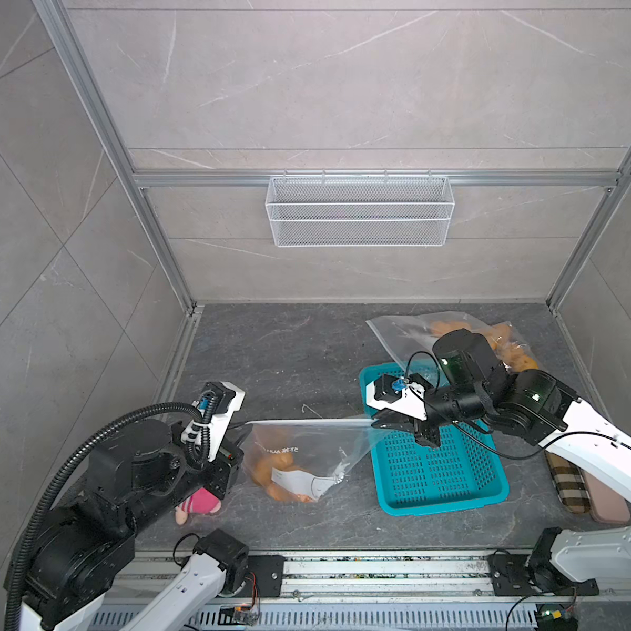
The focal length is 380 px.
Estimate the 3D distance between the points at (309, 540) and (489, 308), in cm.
84.7
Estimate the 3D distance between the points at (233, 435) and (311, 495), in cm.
26.5
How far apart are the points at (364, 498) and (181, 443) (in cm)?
48.7
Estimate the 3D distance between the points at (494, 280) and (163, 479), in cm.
108.1
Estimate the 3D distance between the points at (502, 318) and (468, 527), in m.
0.639
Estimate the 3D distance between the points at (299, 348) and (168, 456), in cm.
72.8
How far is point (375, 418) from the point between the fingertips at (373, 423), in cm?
1.4
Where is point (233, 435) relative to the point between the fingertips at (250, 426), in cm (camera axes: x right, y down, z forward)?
-0.4, -0.4, -6.6
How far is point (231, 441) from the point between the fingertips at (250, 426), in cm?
7.8
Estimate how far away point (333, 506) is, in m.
0.839
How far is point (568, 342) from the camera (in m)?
1.203
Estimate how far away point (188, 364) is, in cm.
108.6
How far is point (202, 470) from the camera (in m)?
0.462
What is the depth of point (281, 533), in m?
0.805
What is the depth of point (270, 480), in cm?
71.3
